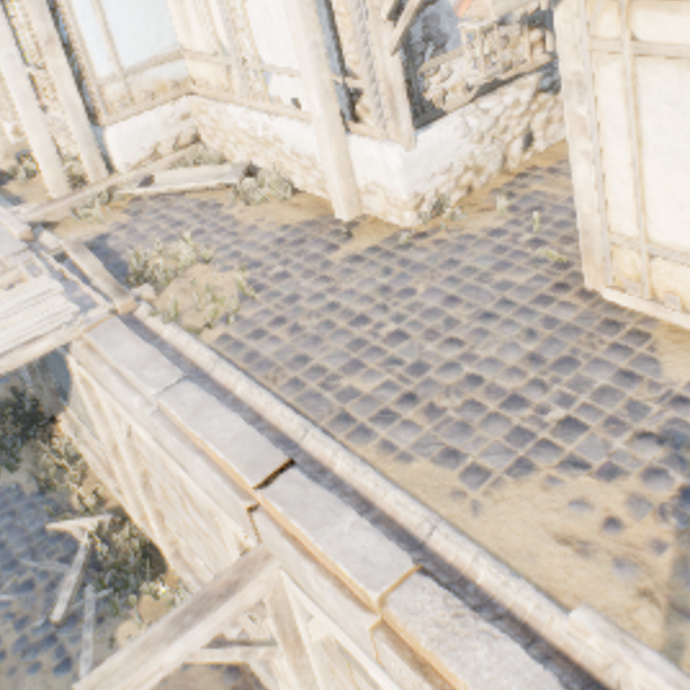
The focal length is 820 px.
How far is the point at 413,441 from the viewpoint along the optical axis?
264 inches

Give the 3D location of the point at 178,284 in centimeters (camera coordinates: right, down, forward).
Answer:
(-191, -78, 967)

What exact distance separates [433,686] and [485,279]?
4200 mm

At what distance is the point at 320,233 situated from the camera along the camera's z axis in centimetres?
996

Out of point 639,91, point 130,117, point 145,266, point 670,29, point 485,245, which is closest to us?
point 670,29

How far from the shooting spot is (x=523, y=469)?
6202mm

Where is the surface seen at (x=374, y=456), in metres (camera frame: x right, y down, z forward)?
(0.24, 0.78, 6.66)

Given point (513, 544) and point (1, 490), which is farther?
point (1, 490)

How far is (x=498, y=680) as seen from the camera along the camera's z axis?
192 inches

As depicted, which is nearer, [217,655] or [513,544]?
[513,544]

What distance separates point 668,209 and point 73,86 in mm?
8750

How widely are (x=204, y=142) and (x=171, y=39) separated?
170 centimetres

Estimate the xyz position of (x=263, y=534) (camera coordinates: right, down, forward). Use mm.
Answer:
(-580, 1293, 6483)

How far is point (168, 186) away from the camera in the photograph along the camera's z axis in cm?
1172

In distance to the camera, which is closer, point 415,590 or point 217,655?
point 415,590

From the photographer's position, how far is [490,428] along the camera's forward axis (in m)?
6.61

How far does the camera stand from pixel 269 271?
9.45 meters

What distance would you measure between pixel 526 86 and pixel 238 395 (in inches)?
214

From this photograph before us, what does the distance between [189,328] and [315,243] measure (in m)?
1.99

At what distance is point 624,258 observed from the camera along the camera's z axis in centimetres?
720

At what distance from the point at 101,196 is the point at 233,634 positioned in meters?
6.37

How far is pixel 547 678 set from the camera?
4.82m

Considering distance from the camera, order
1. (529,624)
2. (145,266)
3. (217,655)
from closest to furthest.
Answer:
(529,624) < (217,655) < (145,266)
